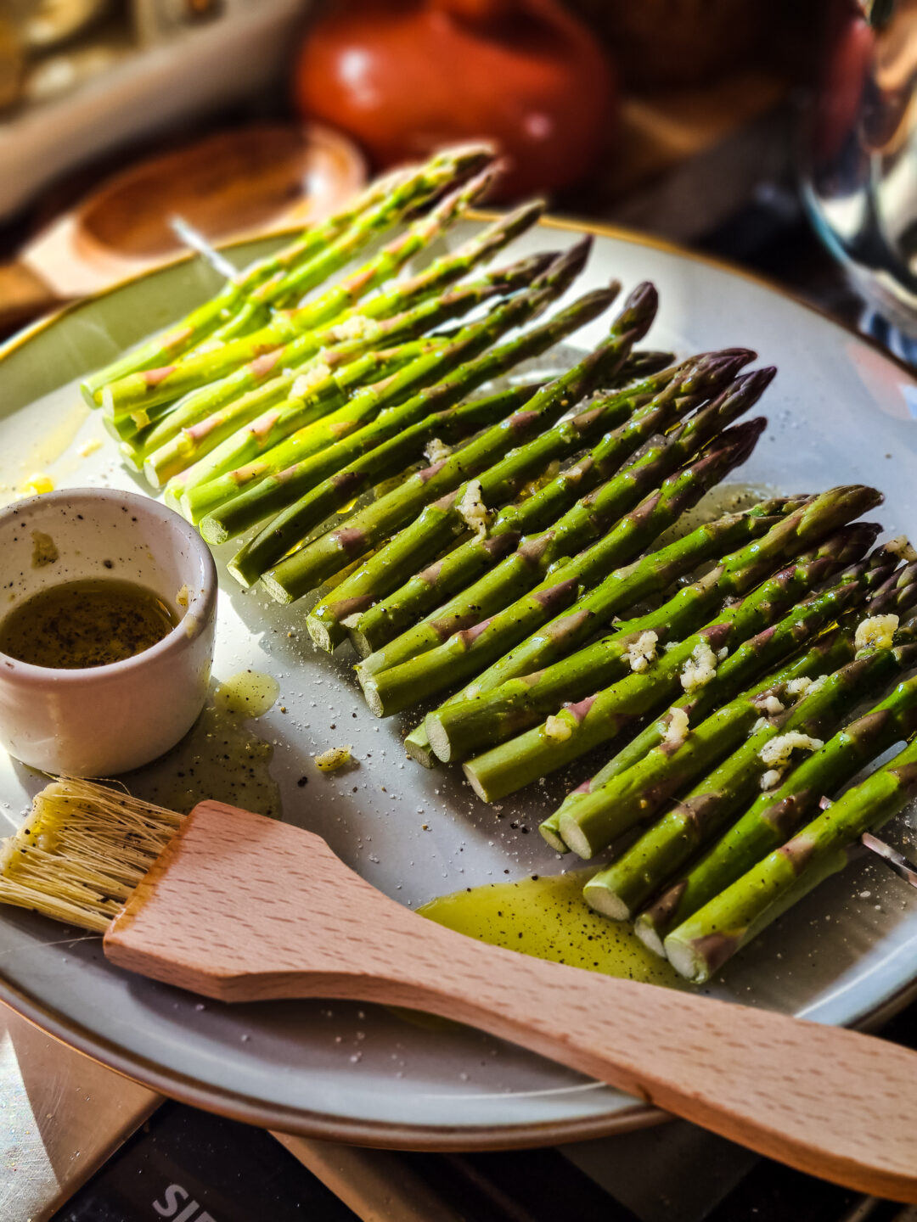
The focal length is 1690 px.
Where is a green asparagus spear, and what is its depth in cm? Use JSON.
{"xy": [372, 396], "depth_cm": 49.7}
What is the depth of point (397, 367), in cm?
51.6
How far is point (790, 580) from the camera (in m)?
0.454
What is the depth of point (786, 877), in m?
0.393
